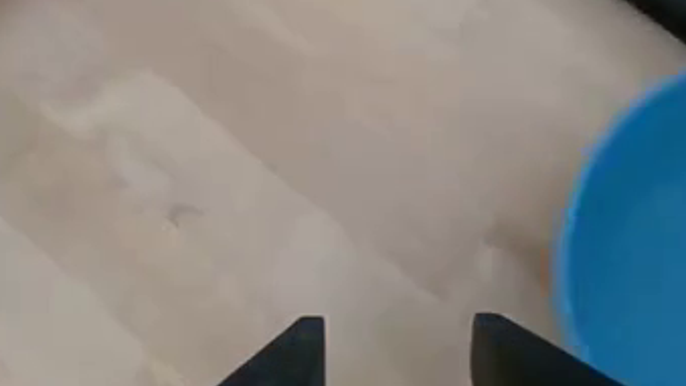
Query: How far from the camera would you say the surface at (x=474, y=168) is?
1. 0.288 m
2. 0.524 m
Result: 1. 0.288 m
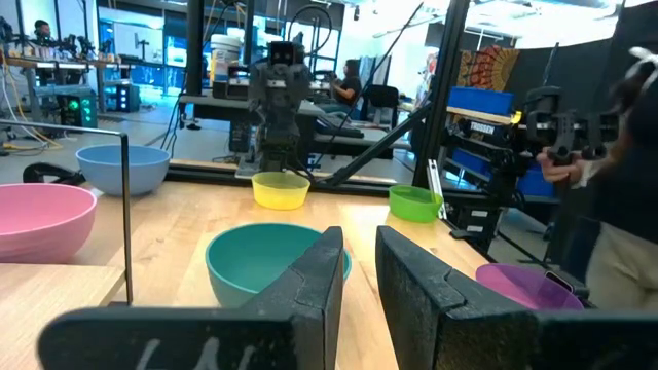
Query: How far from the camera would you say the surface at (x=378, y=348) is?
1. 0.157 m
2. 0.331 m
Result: 2. 0.331 m
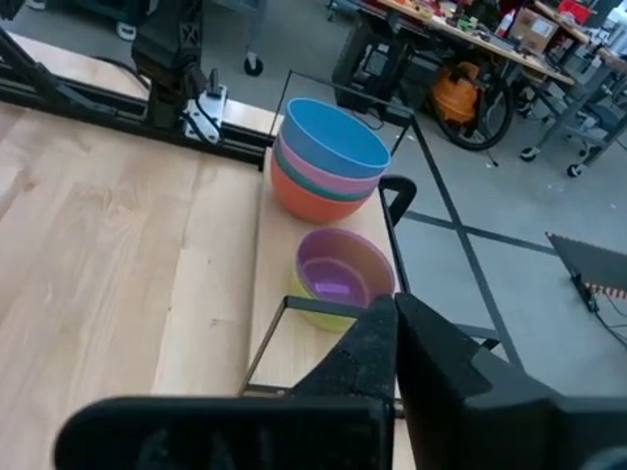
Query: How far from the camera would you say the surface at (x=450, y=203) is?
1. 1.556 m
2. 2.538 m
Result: 2. 2.538 m
